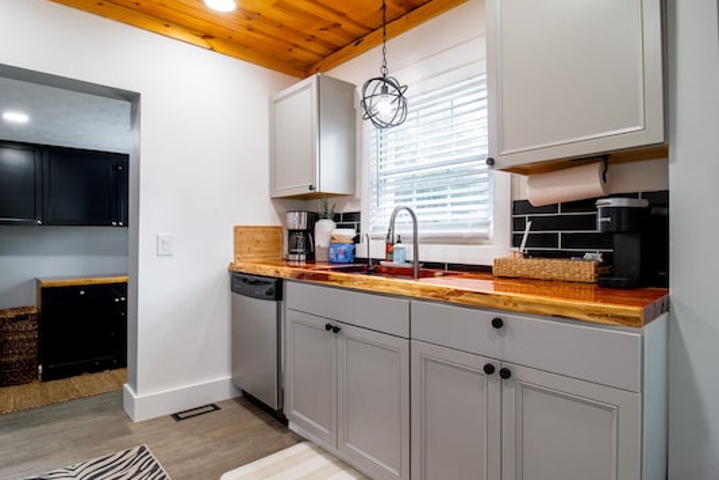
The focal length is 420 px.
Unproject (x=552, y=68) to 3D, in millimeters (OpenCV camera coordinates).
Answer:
(739, -659, 1640)

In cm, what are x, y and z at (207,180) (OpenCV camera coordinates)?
(-108, -42, 294)

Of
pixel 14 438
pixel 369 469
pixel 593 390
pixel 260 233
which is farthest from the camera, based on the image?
pixel 260 233

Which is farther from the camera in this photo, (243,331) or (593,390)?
(243,331)

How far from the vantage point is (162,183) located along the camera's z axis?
108 inches

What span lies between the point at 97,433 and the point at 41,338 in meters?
1.61

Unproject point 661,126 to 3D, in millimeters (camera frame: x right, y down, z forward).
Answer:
(974, -365, 1382)

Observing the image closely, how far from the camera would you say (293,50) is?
3.19 metres

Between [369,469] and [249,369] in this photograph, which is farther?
[249,369]

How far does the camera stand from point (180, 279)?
2.81 metres

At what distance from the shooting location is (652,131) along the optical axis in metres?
1.40

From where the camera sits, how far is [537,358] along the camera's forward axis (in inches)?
51.6

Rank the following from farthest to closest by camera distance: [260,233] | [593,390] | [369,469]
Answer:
[260,233], [369,469], [593,390]

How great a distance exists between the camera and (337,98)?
2.93 meters

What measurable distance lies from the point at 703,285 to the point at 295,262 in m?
2.31

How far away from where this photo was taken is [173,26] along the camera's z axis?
278cm

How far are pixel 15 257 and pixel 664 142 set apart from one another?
4880 millimetres

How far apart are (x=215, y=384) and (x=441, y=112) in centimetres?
237

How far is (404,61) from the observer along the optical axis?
2.70 metres

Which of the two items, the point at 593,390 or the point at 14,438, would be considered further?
the point at 14,438

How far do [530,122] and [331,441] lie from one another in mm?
1756

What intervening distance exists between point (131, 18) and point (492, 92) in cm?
227

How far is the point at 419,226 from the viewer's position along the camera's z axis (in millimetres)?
2603
